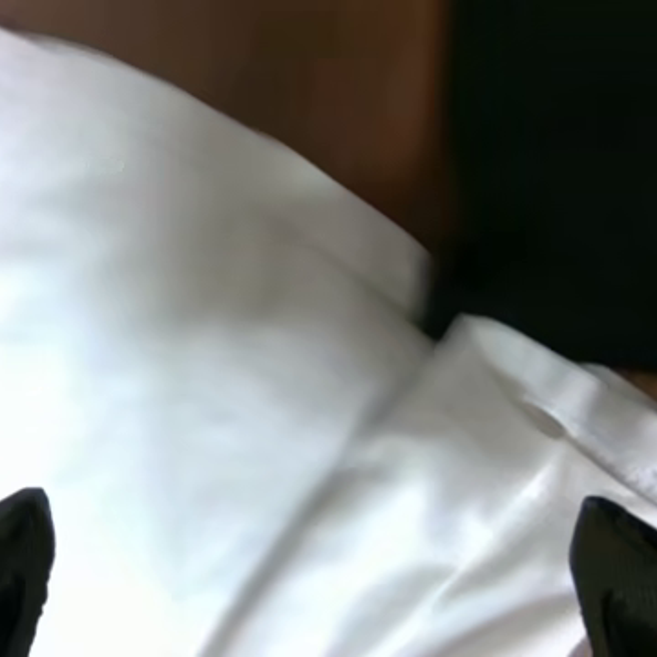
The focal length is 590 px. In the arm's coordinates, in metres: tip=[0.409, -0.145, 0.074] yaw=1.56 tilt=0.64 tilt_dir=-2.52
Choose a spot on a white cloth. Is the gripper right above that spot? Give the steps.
White cloth: at (125, 340)
Where the gripper would land: (428, 466)
Gap right in the image ~ -0.110 m
Gap up in the image ~ 0.038 m
Image right, in the arm's axes = (cos(yaw), sin(yaw)) = (cos(1.56), sin(1.56)) = (0.011, 1.000)
Image up, in the arm's axes = (-sin(yaw), cos(yaw)) = (-1.000, 0.011)
Move = gap right * image right + gap up * image up = -0.110 * (0.011, 1.000) + 0.038 * (-1.000, 0.011) = (-0.039, -0.110) m
Target = tip + move = (0.409, -0.145) + (-0.039, -0.110) = (0.370, -0.255) m
Distance to move = sqrt((-0.039)**2 + (-0.110)**2) = 0.117 m
Lined up (within 0.02 m)? 0.117 >= 0.02, so no
